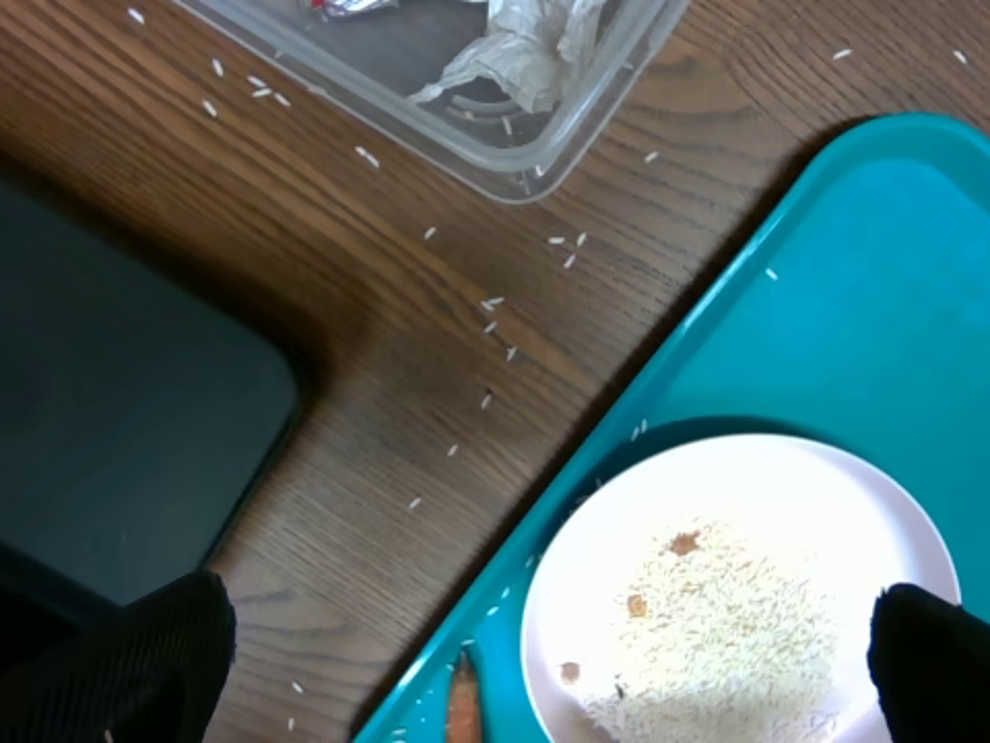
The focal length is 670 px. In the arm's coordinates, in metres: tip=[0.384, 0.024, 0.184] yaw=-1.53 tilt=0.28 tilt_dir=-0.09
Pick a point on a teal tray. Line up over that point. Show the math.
Teal tray: pixel (945, 341)
Going straight down, the gripper lands at: (536, 371)
Error right in the picture ≈ 0.171 m
Error up in the picture ≈ 0.014 m
Picture right, in the arm's axes = (cos(yaw), sin(yaw)) = (cos(-1.53), sin(-1.53)) = (0.041, -0.999)
Picture up, in the arm's axes = (-sin(yaw), cos(yaw)) = (0.999, 0.041)
Move = error right × picture right + error up × picture up = 0.171 × (0.041, -0.999) + 0.014 × (0.999, 0.041) = (0.021, -0.170) m
New position = tip + move = (0.384, 0.024) + (0.021, -0.170) = (0.405, -0.146) m
Distance to move = √(0.021² + (-0.170)²) = 0.171 m
Lined up before moving (within 0.02 m)? 0.171 ≥ 0.02, so no
